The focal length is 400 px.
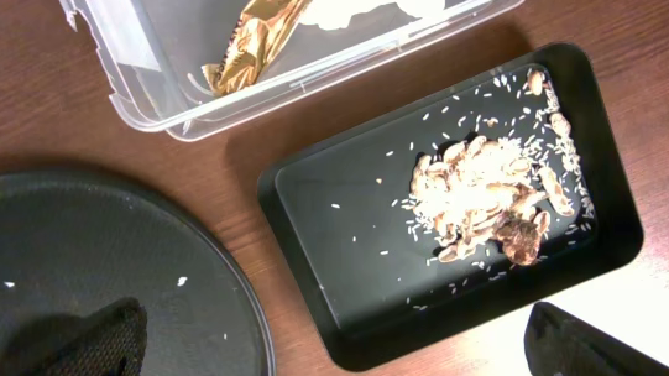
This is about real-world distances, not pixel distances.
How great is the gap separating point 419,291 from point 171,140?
0.828ft

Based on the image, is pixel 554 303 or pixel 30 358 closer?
pixel 30 358

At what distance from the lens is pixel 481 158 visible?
33.9 centimetres

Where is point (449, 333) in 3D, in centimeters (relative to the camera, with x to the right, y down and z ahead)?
(9.4, 11.8, 33.1)

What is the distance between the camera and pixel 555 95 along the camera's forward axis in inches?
13.13

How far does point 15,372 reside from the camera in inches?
2.40

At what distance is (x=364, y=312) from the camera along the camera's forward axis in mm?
362

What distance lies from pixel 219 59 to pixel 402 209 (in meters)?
0.20

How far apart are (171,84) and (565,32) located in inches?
12.87

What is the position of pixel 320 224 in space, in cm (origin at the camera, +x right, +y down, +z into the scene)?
(-1.2, 3.1, 34.9)

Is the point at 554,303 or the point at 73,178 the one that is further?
the point at 554,303

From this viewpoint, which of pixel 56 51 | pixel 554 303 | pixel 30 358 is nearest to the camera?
pixel 30 358

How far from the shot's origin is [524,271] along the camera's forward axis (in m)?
0.35

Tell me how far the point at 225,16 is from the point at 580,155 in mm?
318

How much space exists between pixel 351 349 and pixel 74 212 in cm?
26.6

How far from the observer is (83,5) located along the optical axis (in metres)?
0.23

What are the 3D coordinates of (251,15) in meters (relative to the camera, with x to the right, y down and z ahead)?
(-0.058, -0.121, 0.276)

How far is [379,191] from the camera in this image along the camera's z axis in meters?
0.34

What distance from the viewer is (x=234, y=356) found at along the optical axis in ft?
1.20

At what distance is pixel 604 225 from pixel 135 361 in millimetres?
378

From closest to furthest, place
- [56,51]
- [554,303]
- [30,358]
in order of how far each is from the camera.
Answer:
1. [30,358]
2. [56,51]
3. [554,303]

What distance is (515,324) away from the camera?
367mm
